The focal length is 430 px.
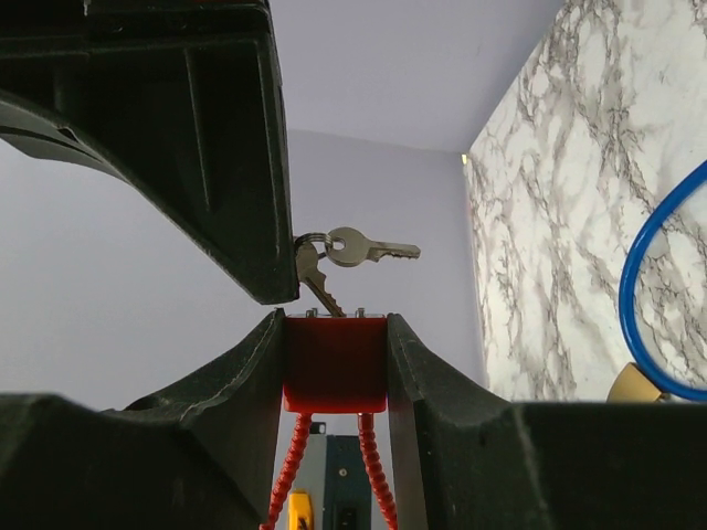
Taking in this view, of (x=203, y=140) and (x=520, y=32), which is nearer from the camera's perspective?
(x=203, y=140)

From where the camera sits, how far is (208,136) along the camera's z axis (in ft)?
0.43

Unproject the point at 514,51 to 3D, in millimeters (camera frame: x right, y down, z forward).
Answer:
(272, -378, 740)

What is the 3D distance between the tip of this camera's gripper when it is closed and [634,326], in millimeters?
414

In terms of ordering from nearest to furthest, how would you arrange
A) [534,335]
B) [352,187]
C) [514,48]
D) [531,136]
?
1. [534,335]
2. [531,136]
3. [514,48]
4. [352,187]

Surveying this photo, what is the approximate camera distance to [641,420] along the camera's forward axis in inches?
1.27

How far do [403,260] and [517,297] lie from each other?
235 mm

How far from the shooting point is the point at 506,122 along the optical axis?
77.0cm

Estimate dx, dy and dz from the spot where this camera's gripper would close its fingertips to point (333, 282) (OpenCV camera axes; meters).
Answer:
(-0.036, 0.003, 0.635)

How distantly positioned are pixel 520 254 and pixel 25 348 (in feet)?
2.50

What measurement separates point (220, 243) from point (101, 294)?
0.67 metres

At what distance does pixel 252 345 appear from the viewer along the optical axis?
11.0cm

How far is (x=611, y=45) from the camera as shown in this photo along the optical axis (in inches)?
20.42

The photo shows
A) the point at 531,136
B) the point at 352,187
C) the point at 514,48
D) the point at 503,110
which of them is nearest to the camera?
the point at 531,136

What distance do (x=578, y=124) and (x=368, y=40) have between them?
37.2 cm

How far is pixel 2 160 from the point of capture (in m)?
0.73

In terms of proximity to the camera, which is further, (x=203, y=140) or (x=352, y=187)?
(x=352, y=187)

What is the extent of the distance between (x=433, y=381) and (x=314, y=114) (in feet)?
2.83

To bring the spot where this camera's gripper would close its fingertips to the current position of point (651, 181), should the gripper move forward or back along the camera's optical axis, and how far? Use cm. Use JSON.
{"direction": "forward", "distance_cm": 29.2}

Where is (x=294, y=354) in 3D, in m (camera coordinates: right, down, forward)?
(-0.020, 0.027, 0.137)

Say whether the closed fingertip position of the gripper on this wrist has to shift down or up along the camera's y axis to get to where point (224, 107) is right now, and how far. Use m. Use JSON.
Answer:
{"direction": "up", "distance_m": 0.069}

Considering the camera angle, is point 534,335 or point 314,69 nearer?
point 534,335

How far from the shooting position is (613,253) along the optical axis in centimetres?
48.3

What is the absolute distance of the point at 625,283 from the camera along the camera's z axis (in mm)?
449

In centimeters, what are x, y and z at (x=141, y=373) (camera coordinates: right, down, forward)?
(-32.6, 15.8, 65.4)

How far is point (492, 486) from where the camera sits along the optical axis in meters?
0.04

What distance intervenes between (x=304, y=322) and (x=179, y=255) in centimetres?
66.9
